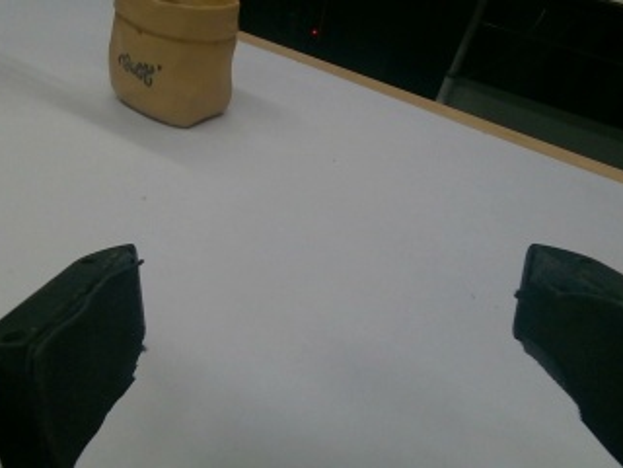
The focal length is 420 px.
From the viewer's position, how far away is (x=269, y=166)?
270 millimetres

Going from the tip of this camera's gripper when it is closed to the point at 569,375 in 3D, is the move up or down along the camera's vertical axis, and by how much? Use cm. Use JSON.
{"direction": "down", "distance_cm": 1.9}

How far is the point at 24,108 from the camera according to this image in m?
0.263

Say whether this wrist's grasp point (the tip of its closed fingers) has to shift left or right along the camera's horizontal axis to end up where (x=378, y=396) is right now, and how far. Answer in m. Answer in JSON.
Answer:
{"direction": "right", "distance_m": 0.021}

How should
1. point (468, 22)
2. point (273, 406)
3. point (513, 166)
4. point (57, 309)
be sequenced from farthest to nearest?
1. point (468, 22)
2. point (513, 166)
3. point (273, 406)
4. point (57, 309)

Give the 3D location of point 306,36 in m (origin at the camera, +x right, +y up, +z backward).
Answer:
(-0.022, 0.856, -1.828)

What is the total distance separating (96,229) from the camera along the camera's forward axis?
0.638ft

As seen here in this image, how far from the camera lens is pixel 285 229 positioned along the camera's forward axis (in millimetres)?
225

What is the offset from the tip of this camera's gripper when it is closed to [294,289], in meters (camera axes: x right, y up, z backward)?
(-0.012, -0.019, -0.080)

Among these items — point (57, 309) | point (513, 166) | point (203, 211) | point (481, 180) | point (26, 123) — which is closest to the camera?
point (57, 309)

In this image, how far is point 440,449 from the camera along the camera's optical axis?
0.149 meters

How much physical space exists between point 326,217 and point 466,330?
93 mm

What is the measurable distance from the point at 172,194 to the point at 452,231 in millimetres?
164

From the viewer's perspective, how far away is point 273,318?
0.579 feet

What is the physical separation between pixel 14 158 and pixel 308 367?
0.634ft

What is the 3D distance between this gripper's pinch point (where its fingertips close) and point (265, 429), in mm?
68

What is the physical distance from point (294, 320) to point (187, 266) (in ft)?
0.179

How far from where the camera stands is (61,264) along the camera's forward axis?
0.571ft

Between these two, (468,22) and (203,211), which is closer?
(203,211)

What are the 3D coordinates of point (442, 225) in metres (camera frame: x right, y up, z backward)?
(0.079, 0.005, -0.260)

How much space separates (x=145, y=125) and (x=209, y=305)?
0.159 m

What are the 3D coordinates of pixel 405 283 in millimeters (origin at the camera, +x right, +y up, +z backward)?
(46, -25, -212)

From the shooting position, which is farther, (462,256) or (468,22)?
(468,22)

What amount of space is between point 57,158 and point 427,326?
0.214m

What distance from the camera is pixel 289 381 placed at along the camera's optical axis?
15.6 cm

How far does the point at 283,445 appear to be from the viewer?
0.138 meters

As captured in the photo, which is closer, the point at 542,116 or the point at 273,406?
the point at 273,406
